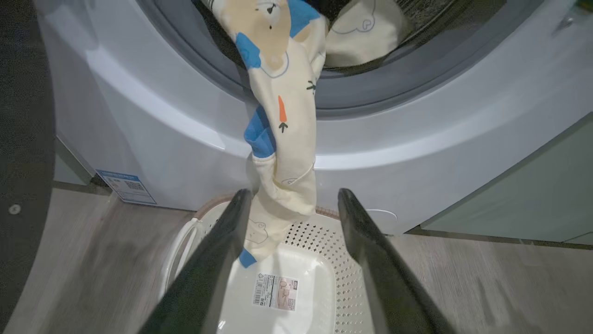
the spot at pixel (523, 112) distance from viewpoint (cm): 21.3
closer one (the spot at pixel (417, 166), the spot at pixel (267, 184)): spot at pixel (267, 184)
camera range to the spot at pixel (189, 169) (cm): 33.1
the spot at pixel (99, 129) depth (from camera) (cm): 27.1
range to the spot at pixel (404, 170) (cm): 30.1
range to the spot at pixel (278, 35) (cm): 20.8
